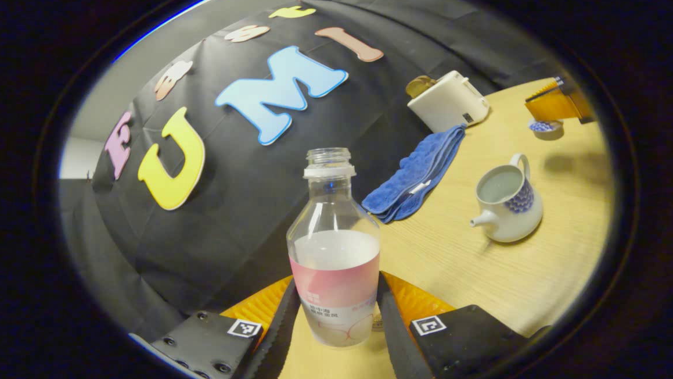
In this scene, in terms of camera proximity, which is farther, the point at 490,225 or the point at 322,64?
the point at 322,64

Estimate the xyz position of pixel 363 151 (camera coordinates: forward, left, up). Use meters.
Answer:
(0.547, -0.081, 0.131)

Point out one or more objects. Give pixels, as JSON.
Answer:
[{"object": "uncapped clear water bottle", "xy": [334, 256]}, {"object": "lidless white teapot", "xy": [506, 200]}]

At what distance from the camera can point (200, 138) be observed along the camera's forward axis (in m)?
0.48

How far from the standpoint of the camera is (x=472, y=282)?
13.9 centimetres

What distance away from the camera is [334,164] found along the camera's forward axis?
0.10 metres

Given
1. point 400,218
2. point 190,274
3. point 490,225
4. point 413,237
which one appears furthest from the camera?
point 190,274

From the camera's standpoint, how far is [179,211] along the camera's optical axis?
46.5cm

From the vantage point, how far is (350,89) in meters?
0.53

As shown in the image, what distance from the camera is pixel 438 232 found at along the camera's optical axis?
0.868 ft

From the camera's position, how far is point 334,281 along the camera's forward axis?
0.298 ft

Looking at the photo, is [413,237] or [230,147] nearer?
[413,237]

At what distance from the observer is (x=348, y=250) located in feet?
0.31

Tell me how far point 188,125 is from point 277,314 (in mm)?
722

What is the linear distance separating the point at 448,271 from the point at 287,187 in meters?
0.45

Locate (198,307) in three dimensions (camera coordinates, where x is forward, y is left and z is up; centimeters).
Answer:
(45.8, 58.6, -56.3)

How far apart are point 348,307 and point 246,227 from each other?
0.49 meters

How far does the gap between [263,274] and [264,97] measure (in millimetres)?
652
